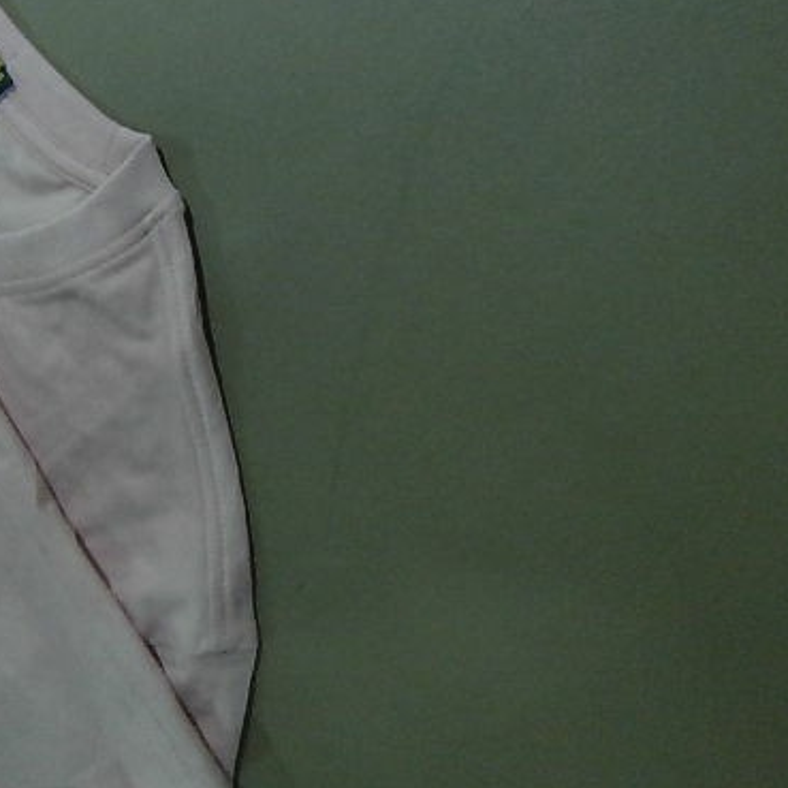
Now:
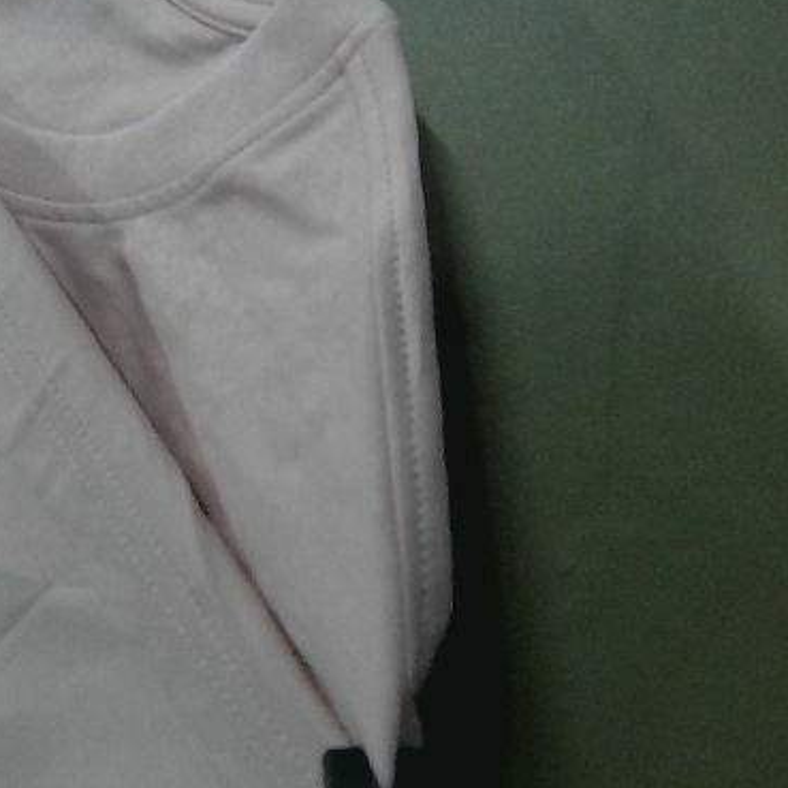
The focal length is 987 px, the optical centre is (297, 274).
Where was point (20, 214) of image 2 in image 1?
out of view
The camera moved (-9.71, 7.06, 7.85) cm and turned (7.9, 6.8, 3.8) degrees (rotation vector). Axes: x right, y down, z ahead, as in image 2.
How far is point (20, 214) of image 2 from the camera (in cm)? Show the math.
Match in image 1: out of view, so can't triangulate
Depth by eye ≈ 23.2 cm
